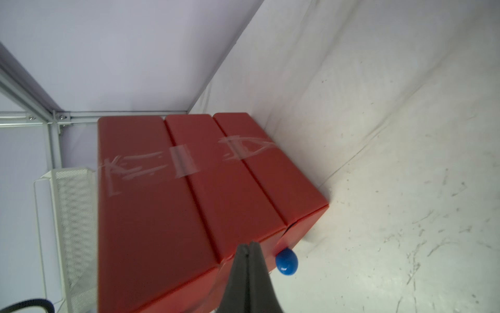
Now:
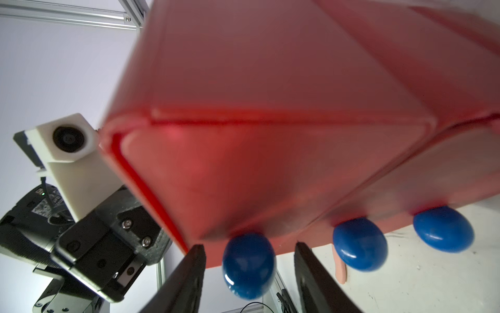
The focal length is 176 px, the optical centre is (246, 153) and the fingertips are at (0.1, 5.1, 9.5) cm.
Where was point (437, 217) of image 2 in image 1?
[281, 257]
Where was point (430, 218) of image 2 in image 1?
[279, 258]
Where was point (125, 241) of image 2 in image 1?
out of view
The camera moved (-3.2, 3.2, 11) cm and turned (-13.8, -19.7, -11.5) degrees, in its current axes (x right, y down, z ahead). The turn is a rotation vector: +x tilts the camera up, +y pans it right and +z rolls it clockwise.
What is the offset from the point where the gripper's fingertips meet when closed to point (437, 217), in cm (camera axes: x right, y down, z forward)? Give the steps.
Match in image 1: (281, 257)
Lens distortion: small
Without the rotation = (281, 257) rotated by (13.8, 19.7, 11.5) degrees = (324, 225)
Parallax in x = 324 − 437 = -113 px
Pixels from centre = 324 − 246 = 78 px
Depth = (focal length × move right − pixels from centre × move ahead) ÷ parallax = (176 × (-3.2) − 78 × 11) ÷ (-113) = (-563.2 − 858) ÷ (-113) = -1421.2 ÷ (-113) = 12.6 cm
Right of the camera ≈ 13.7 cm
Down from the camera ≈ 4.3 cm
Offset = (right, down, depth) − fingertips = (13.7, 4.3, 12.6) − (0.1, 5.1, 9.5) = (13.6, -0.8, 3.1) cm
Between the fingers? no
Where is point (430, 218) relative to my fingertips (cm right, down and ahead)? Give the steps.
Match in image 1: (279, 258)
Lens distortion: small
Without the rotation = (279, 258) rotated by (13.8, 19.7, 11.5) degrees = (322, 225)
Parallax in x = 322 − 430 = -108 px
Pixels from centre = 322 − 246 = 76 px
Depth = (focal length × move right − pixels from centre × move ahead) ÷ parallax = (176 × (-3.2) − 76 × 11) ÷ (-108) = (-563.2 − 836) ÷ (-108) = -1399.2 ÷ (-108) = 13.0 cm
Right of the camera ≈ 13.6 cm
Down from the camera ≈ 4.6 cm
Offset = (right, down, depth) − fingertips = (13.6, 4.6, 13.0) − (0.1, 5.1, 9.5) = (13.5, -0.5, 3.5) cm
Between the fingers? no
